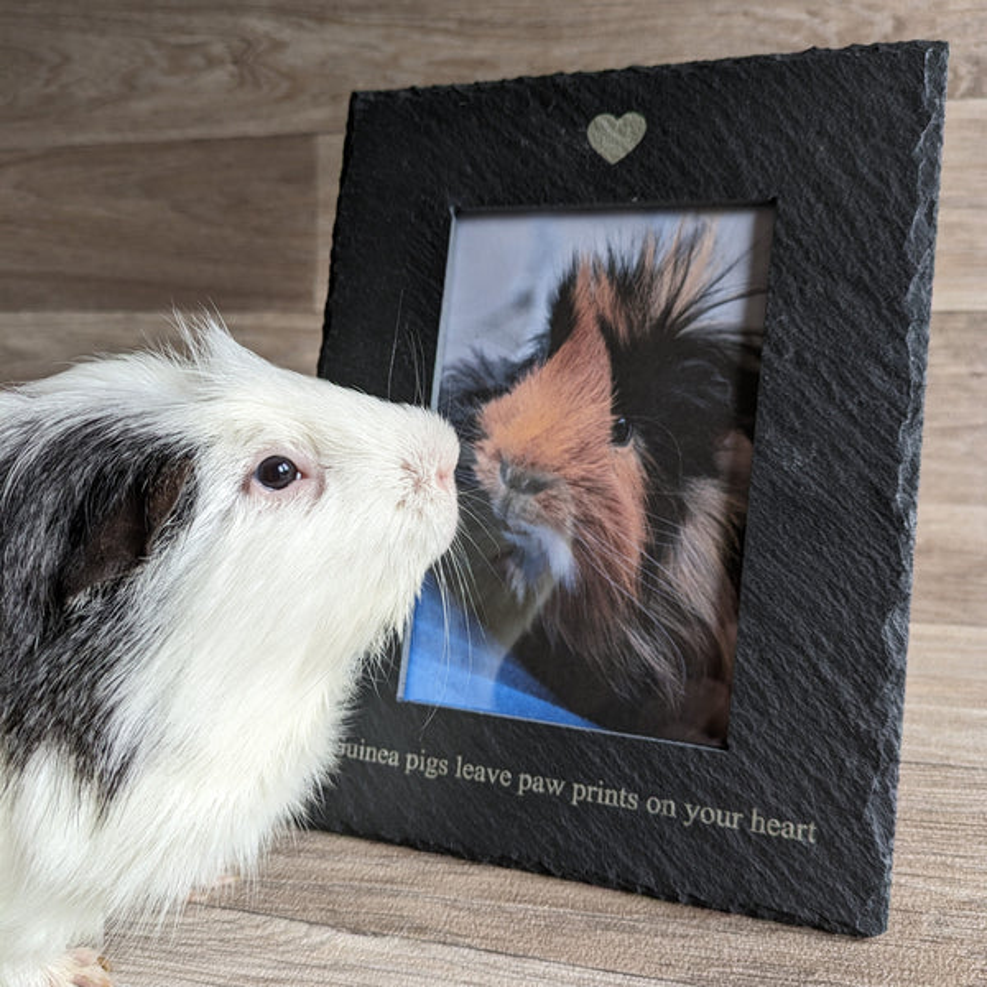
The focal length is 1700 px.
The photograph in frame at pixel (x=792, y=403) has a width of 156 mm.
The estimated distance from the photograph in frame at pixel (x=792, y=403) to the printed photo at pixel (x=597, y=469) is 56 mm.
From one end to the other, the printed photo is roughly 139 mm.
